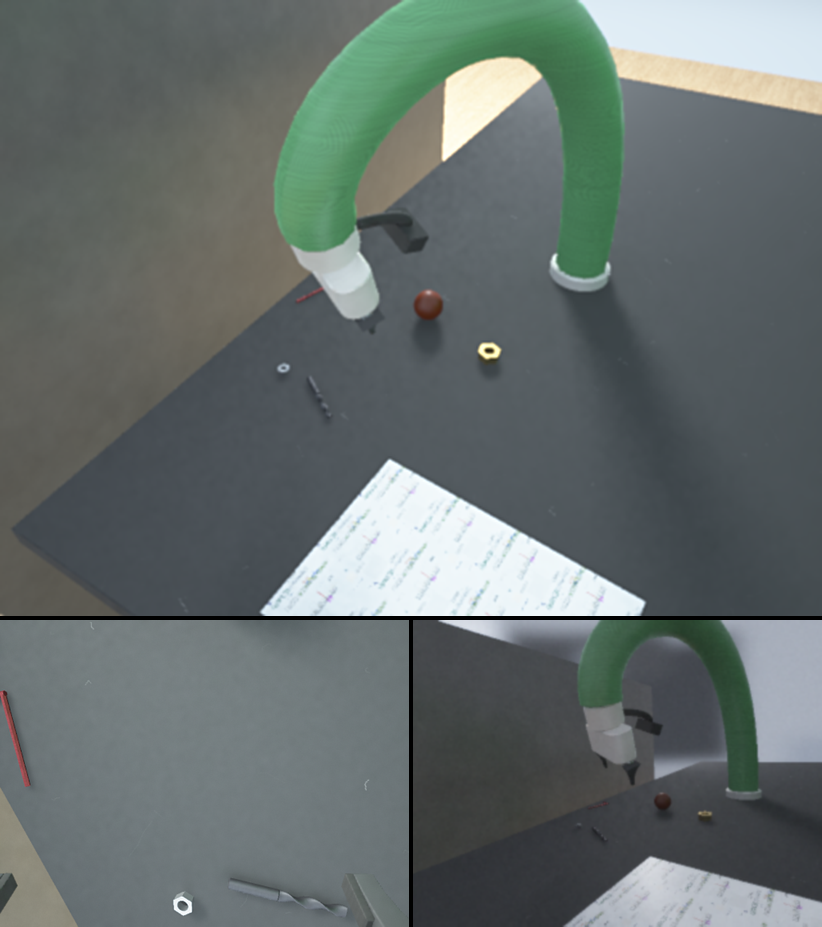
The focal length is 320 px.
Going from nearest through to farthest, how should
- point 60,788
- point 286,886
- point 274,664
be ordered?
1. point 274,664
2. point 286,886
3. point 60,788

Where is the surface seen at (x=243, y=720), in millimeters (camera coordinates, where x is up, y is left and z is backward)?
(31, -23, -190)

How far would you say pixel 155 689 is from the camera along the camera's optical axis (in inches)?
7.85

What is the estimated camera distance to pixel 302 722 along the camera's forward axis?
0.596ft

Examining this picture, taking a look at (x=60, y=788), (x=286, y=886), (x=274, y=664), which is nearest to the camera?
(x=274, y=664)

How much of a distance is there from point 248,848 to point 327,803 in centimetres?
5.7

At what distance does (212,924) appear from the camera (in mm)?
228

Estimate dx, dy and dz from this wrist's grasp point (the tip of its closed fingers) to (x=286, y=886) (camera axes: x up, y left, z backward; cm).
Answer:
(-4.0, -6.1, -10.7)

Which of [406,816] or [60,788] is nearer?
[406,816]

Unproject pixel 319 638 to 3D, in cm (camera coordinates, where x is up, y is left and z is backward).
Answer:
(7.1, -6.1, -17.0)

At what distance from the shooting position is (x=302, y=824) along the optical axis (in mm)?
195

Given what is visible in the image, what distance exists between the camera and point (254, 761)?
0.636ft

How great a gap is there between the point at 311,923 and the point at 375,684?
15.0 centimetres

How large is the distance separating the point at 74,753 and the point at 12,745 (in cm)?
5.2

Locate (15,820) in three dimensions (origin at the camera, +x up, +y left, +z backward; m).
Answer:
(-0.093, 0.371, -0.633)

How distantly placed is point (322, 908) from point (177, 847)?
0.10 m

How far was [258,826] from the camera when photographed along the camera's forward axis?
0.20 metres

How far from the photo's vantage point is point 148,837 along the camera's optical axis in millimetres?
225

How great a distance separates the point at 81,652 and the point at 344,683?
16.0cm

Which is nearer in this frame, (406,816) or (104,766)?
(406,816)

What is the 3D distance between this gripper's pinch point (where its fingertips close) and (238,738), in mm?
111

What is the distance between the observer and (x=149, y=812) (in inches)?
8.67

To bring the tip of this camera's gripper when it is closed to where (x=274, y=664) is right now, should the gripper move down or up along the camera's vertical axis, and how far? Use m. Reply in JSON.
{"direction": "up", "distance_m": 0.093}

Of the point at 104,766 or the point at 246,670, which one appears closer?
the point at 246,670

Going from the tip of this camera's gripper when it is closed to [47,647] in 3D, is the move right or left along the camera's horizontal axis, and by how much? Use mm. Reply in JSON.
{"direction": "left", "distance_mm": 95}

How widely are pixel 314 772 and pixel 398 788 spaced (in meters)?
0.04

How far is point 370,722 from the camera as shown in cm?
17.3
